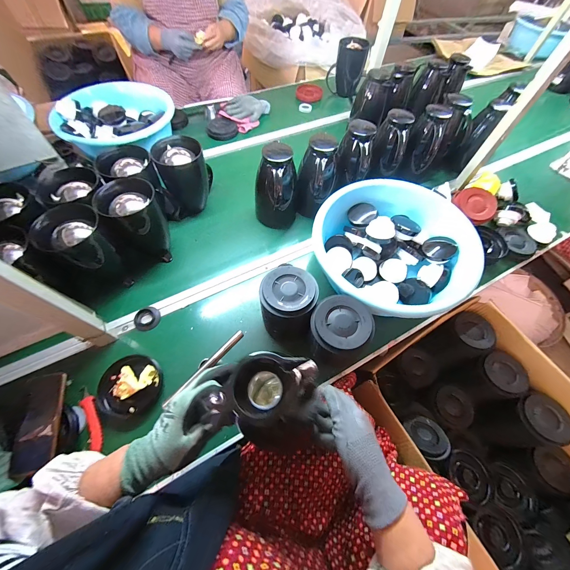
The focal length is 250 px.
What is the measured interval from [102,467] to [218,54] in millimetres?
1410

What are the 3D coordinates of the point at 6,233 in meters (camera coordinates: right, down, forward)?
(-0.551, -0.101, 0.495)

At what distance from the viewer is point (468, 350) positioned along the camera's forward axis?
696 mm

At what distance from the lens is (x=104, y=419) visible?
47.5 centimetres

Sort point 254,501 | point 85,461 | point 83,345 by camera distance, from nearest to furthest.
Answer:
point 85,461 < point 254,501 < point 83,345

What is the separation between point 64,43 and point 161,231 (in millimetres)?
1169

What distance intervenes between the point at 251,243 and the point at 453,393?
0.729 metres

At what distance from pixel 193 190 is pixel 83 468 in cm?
63.8

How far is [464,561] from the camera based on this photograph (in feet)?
0.915

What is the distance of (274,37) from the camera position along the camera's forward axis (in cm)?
110.2

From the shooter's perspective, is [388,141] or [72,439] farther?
[388,141]

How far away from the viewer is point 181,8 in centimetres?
95.6

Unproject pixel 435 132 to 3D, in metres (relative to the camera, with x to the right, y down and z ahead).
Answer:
(0.441, -0.447, 0.731)

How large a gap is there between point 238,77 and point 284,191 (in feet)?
2.743

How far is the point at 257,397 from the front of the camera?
302 millimetres

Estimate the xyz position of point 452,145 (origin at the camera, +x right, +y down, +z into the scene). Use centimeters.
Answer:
(56.4, -47.0, 84.2)

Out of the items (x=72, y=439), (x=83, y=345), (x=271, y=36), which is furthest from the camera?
(x=271, y=36)

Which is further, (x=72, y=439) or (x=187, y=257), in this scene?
(x=187, y=257)

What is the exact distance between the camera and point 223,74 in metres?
1.057

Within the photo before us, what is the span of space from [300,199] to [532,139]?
1335mm

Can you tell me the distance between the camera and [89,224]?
0.545 metres

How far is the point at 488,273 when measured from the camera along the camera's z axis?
0.714m

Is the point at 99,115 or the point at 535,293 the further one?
the point at 535,293
